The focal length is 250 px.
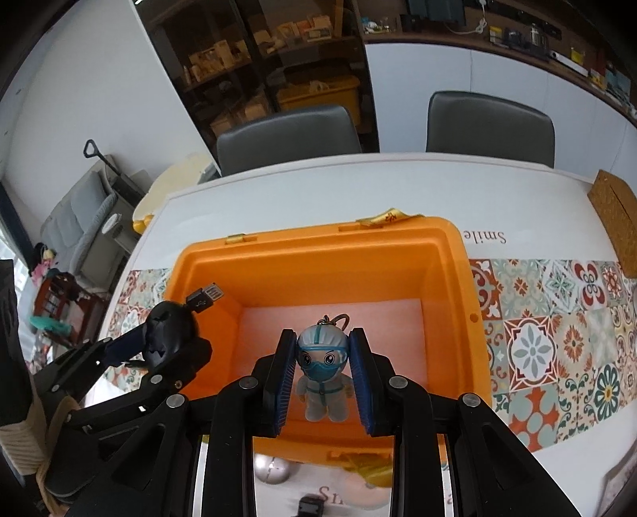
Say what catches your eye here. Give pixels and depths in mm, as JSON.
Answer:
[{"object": "pale floor", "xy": [382, 318], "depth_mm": 300}, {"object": "masked figurine", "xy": [323, 374], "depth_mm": 111}]

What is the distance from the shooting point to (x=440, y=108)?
0.421m

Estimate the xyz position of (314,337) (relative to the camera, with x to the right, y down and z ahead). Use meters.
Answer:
(-0.004, 0.030, 0.113)

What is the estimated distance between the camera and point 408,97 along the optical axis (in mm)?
703

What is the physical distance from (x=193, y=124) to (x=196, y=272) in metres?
1.114

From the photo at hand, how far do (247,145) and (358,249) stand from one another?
513 millimetres

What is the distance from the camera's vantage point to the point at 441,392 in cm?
19.1

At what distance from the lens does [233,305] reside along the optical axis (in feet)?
1.091

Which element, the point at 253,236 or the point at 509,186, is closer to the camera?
the point at 253,236

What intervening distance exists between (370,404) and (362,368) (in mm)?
18

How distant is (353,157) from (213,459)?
0.578 metres

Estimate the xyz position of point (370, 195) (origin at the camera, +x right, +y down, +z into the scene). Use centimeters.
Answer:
(9.1, -15.0, 44.3)

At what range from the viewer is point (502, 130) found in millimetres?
396

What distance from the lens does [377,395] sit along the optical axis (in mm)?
73

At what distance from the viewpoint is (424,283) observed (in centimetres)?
26.3

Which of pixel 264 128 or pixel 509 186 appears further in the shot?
pixel 264 128

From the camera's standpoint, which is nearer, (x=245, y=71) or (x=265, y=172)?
(x=265, y=172)

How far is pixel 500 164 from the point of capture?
0.422 metres
